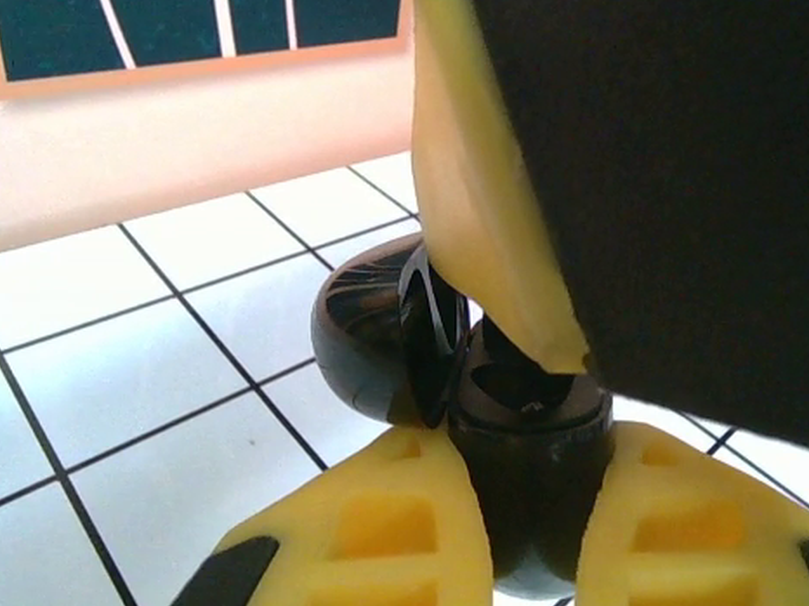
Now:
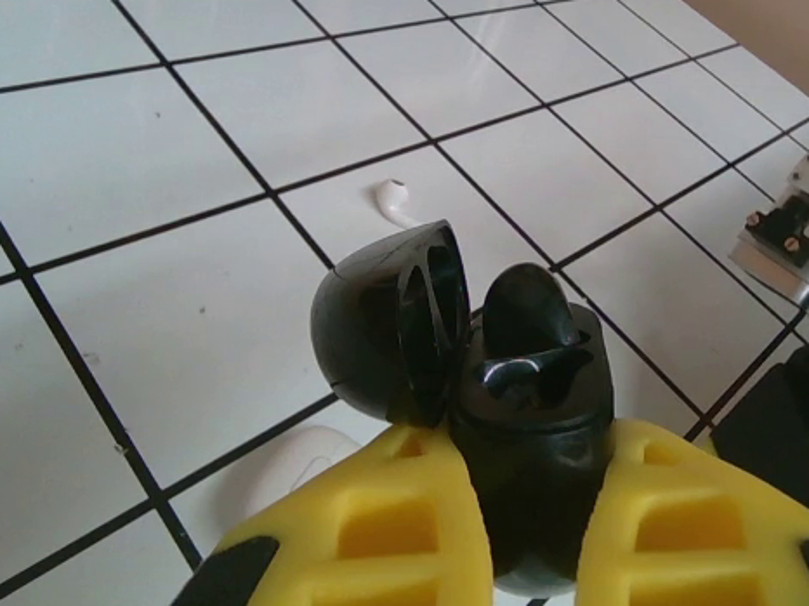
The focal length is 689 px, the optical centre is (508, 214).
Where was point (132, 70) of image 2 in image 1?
[227, 400]
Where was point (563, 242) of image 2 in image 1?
hidden
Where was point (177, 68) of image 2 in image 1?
[265, 389]
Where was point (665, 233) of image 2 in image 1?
hidden
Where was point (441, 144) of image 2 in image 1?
hidden
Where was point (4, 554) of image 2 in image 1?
out of view
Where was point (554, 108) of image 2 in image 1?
hidden
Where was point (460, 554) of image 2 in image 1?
on the gripper
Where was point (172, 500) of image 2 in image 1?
out of view
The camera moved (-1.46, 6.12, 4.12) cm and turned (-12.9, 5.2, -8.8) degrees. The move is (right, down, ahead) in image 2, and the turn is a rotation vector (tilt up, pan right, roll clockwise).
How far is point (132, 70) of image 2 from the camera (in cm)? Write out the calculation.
Same point in image 1: (227, 400)
Lens distortion: small
With the camera's turn undone = (227, 400) rotated by (12.9, -5.2, 8.8) degrees = (146, 195)
Disparity in y = 195 - 70 = 125 px
Pixels from centre = 195 - 214 = -19 px
Depth = (focal length · move down - pixels from centre · move ahead) / disparity = (689 · 6.12 - (-19) · 4.12) / 125 = (4216.68 - (-78.28)) / 125 = 4294.96 / 125 = 34.4 cm
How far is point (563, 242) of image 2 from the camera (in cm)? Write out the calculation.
Same point in image 1: hidden, so can't triangulate
Depth ≈ 36.3 cm
